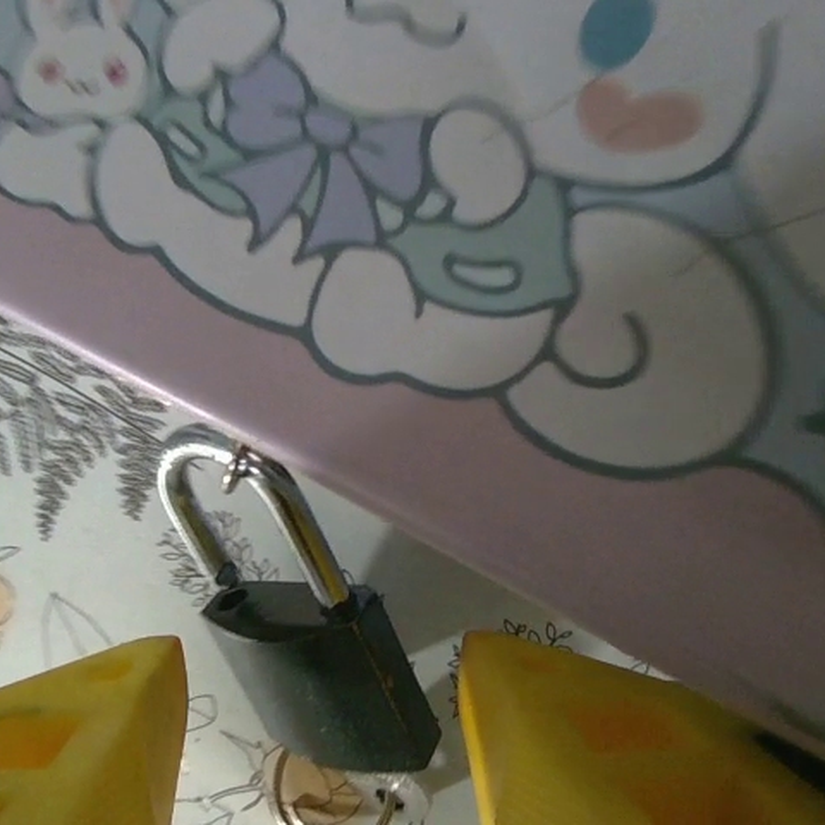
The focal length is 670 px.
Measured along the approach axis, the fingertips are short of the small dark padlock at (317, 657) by 0.005 m.
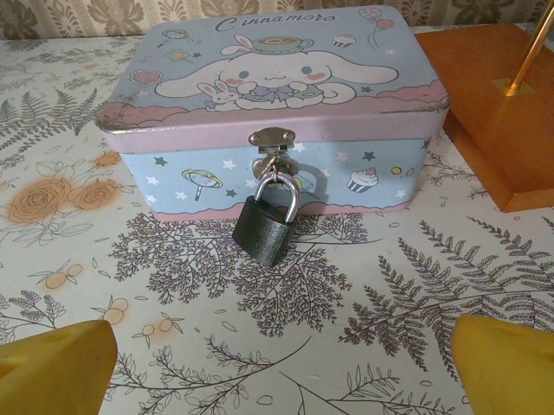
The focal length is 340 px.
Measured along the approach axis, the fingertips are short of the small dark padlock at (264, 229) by 0.090 m.
